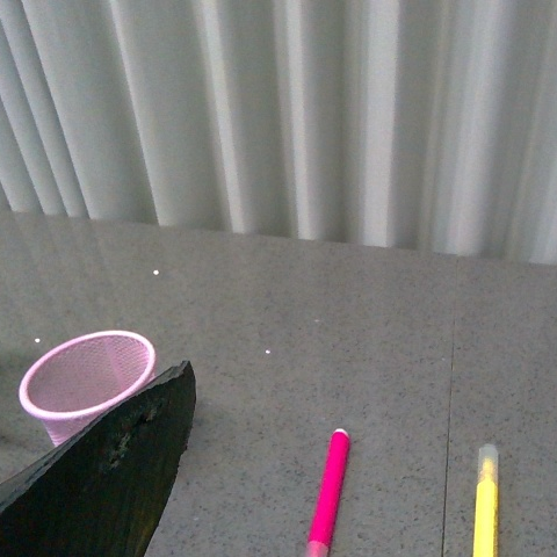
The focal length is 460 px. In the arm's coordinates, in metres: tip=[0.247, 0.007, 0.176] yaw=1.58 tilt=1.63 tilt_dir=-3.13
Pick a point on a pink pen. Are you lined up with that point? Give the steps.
Pink pen: pixel (323, 525)
Going straight down, the gripper lands: below the image
Gap right in the image ≈ -0.031 m
Gap up in the image ≈ 0.127 m
Image right, in the arm's axes = (cos(yaw), sin(yaw)) = (cos(1.58), sin(1.58)) = (-0.009, 1.000)
Image up, in the arm's axes = (-sin(yaw), cos(yaw)) = (-1.000, -0.009)
Move = gap right × image right + gap up × image up = -0.031 × (-0.009, 1.000) + 0.127 × (-1.000, -0.009) = (-0.127, -0.032) m
Goal = tip + move = (0.247, 0.007) + (-0.127, -0.032) = (0.120, -0.025) m
Distance to move = √((-0.127)² + (-0.032)²) = 0.131 m
Lined up (within 0.02 m)? 0.131 ≥ 0.02, so no
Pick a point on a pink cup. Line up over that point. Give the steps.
Pink cup: pixel (95, 370)
Going straight down, the gripper lands: below the image
Gap right in the image ≈ -0.213 m
Gap up in the image ≈ 0.215 m
Image right, in the arm's axes = (cos(yaw), sin(yaw)) = (cos(1.58), sin(1.58)) = (-0.009, 1.000)
Image up, in the arm's axes = (-sin(yaw), cos(yaw)) = (-1.000, -0.009)
Move = gap right × image right + gap up × image up = -0.213 × (-0.009, 1.000) + 0.215 × (-1.000, -0.009) = (-0.213, -0.215) m
Goal = tip + move = (0.247, 0.007) + (-0.213, -0.215) = (0.034, -0.208) m
Distance to move = √((-0.213)² + (-0.215)²) = 0.303 m
Lined up to begin with (within 0.02 m)? 0.303 ≥ 0.02, so no
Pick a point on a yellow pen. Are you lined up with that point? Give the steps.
Yellow pen: pixel (487, 487)
Going straight down, the gripper lands: below the image
Gap right in the image ≈ 0.088 m
Gap up in the image ≈ 0.154 m
Image right, in the arm's axes = (cos(yaw), sin(yaw)) = (cos(1.58), sin(1.58)) = (-0.009, 1.000)
Image up, in the arm's axes = (-sin(yaw), cos(yaw)) = (-1.000, -0.009)
Move = gap right × image right + gap up × image up = 0.088 × (-0.009, 1.000) + 0.154 × (-1.000, -0.009) = (-0.155, 0.087) m
Goal = tip + move = (0.247, 0.007) + (-0.155, 0.087) = (0.092, 0.094) m
Distance to move = √((-0.155)² + 0.087²) = 0.178 m
Lined up (within 0.02 m)? 0.178 ≥ 0.02, so no
